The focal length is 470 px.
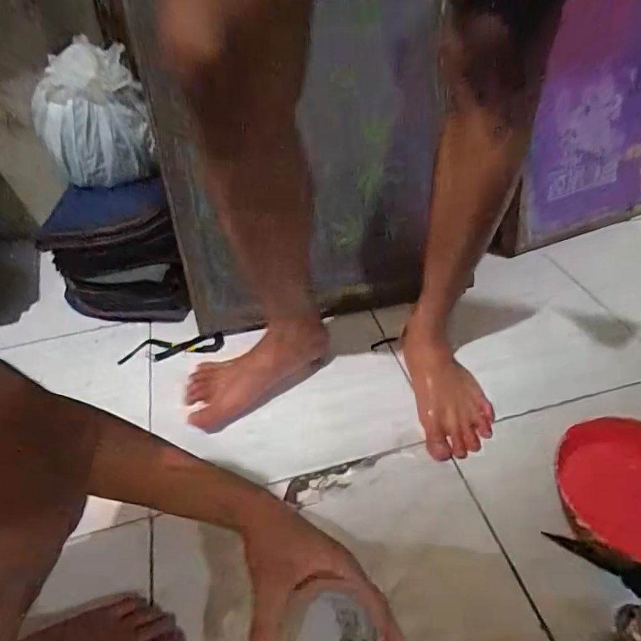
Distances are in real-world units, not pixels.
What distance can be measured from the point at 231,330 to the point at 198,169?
11.05 inches

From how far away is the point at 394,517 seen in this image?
56.5 cm

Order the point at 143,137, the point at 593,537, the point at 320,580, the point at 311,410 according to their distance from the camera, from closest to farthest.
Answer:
the point at 320,580 → the point at 593,537 → the point at 311,410 → the point at 143,137

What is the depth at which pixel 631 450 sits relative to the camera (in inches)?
21.75

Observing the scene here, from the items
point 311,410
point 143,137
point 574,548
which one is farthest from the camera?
point 143,137

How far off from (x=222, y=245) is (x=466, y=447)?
47.2 cm

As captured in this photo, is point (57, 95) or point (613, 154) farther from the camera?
point (613, 154)

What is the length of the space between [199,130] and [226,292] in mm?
273

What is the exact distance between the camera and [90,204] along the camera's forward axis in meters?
0.850

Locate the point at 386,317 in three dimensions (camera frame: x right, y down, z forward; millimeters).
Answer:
(124, -5, 887)

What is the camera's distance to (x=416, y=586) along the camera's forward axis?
1.681 feet

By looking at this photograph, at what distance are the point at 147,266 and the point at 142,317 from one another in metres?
0.111

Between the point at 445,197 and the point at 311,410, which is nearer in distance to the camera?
the point at 445,197

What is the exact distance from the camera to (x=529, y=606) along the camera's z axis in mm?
490

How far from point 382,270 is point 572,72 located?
0.414m

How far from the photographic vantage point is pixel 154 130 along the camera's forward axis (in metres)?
0.786

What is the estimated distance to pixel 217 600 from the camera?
20.36 inches

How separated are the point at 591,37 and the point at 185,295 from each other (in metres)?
0.746

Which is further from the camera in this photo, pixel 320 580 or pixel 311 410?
pixel 311 410

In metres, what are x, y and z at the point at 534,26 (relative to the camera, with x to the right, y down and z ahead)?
(0.168, -0.231, 0.368)

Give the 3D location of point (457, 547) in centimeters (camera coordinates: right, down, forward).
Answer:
(15.6, 25.9, 53.5)

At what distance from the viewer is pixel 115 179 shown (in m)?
0.795

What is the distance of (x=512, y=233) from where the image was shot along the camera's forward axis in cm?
88.8
